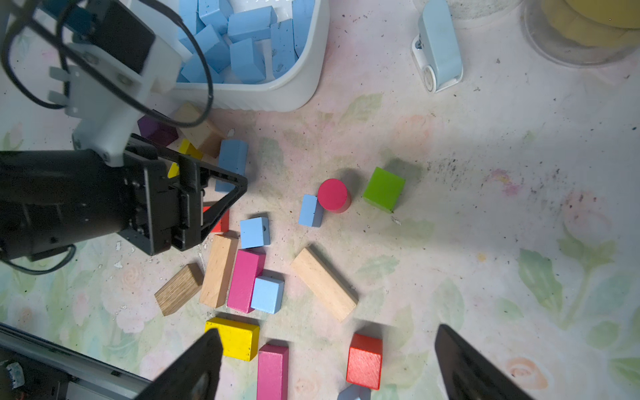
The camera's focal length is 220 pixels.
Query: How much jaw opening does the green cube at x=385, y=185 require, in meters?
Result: 0.029
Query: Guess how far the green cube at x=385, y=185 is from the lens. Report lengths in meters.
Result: 0.207
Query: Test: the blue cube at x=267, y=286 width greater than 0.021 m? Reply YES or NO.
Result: YES.
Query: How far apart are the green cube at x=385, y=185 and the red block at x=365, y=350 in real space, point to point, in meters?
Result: 0.138
